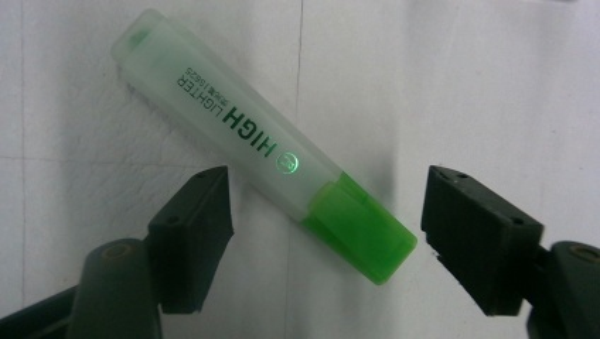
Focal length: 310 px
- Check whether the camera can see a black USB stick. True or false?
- False.
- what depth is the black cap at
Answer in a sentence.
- I can't tell, because I don't see any black cap.
